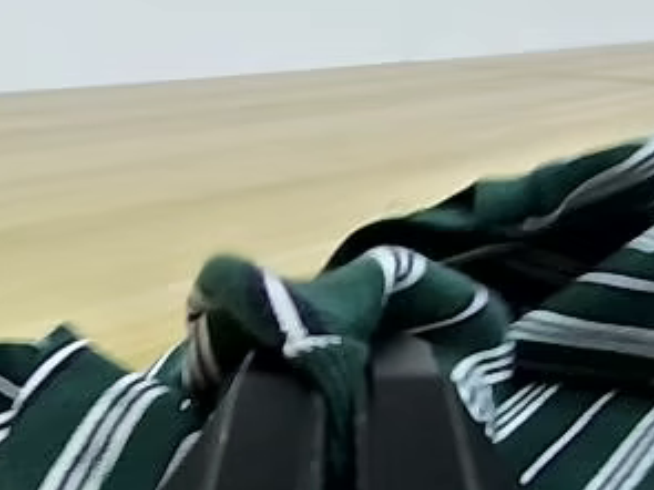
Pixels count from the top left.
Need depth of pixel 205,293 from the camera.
about 3.9 inches
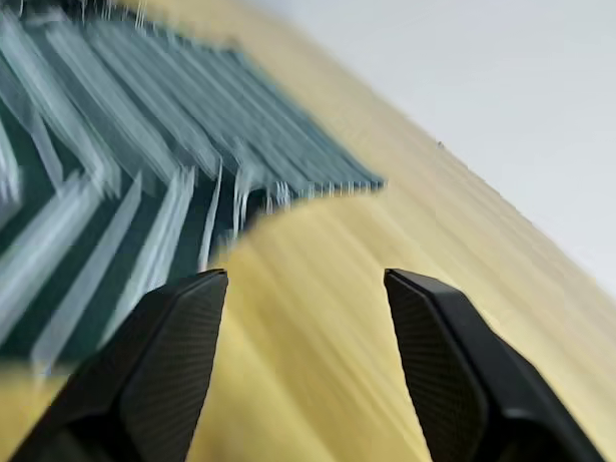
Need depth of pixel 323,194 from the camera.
about 10.9 inches
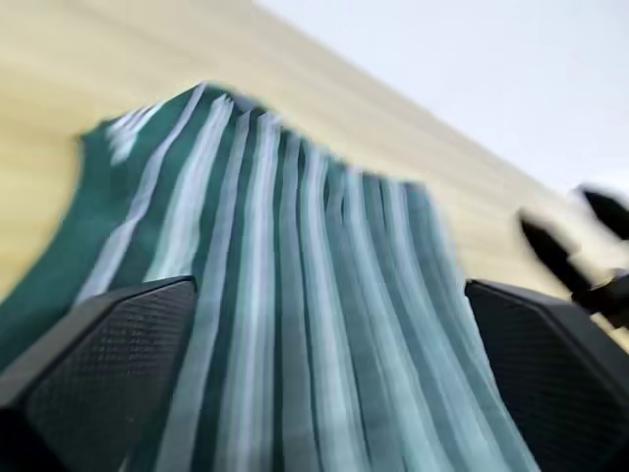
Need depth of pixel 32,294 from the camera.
about 4.0 inches
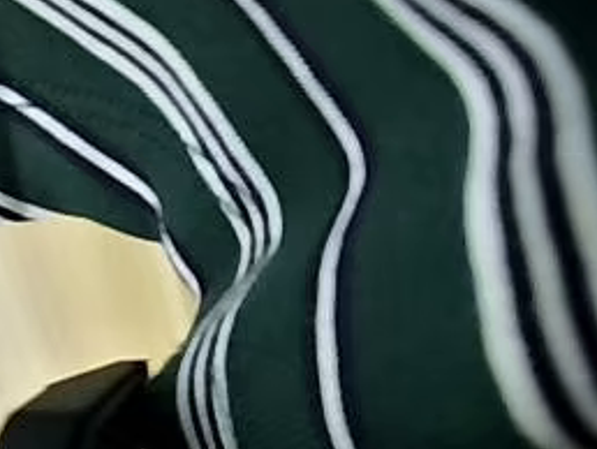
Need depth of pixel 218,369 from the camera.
about 2.9 inches
